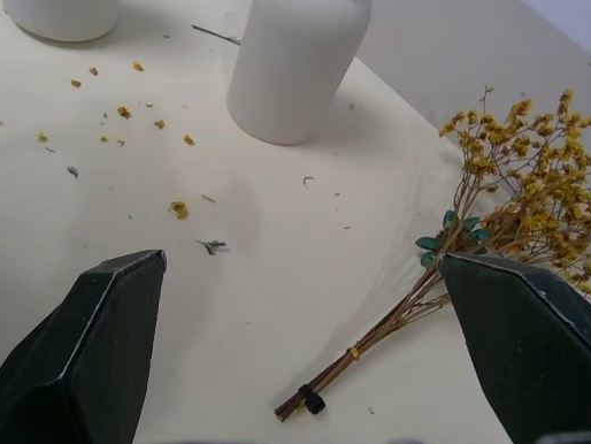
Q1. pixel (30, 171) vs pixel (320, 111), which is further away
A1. pixel (320, 111)

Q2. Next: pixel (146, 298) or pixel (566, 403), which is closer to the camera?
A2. Pixel (566, 403) is closer to the camera.

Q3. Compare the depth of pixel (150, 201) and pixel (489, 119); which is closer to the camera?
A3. Should be pixel (150, 201).

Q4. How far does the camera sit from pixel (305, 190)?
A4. Close to 12.9in.

